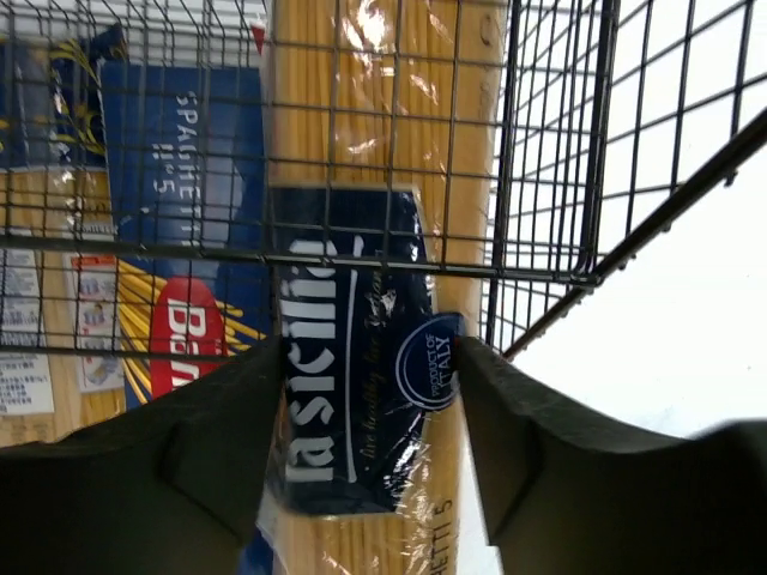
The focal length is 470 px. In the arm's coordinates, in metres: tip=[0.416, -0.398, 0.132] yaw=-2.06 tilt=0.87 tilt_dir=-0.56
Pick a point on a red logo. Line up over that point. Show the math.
Red logo: pixel (187, 324)
Spot straight below the gripper: (368, 345)
Gap right in the picture ≈ -0.075 m
Gap up in the picture ≈ 0.003 m
Picture right, in the arm's axes = (cos(yaw), sin(yaw)) = (cos(-2.06), sin(-2.06)) = (-0.470, -0.883)
Picture up, in the arm's axes = (-sin(yaw), cos(yaw)) = (0.883, -0.470)
Move = gap right · picture right + gap up · picture up = -0.075 · (-0.470, -0.883) + 0.003 · (0.883, -0.470) = (0.038, 0.065) m
Goal = tip + move = (0.416, -0.398) + (0.038, 0.065) = (0.454, -0.333) m
Distance to move = √(0.038² + 0.065²) = 0.075 m
Already lined up (within 0.02 m)? 0.075 ≥ 0.02, so no
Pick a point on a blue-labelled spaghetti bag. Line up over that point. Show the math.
Blue-labelled spaghetti bag: pixel (368, 359)
Spot straight below the gripper: (368, 345)
Gap right in the picture ≈ 0.000 m
Gap up in the picture ≈ -0.004 m
Picture right, in the arm's axes = (cos(yaw), sin(yaw)) = (cos(-2.06), sin(-2.06)) = (-0.470, -0.883)
Picture up, in the arm's axes = (-sin(yaw), cos(yaw)) = (0.883, -0.470)
Move = gap right · picture right + gap up · picture up = 0.000 · (-0.470, -0.883) + (-0.004) · (0.883, -0.470) = (-0.004, 0.002) m
Goal = tip + move = (0.416, -0.398) + (-0.004, 0.002) = (0.412, -0.396) m
Distance to move = √((-0.004)² + 0.002²) = 0.004 m
Already lined up (within 0.02 m)? 0.004 < 0.02, so yes
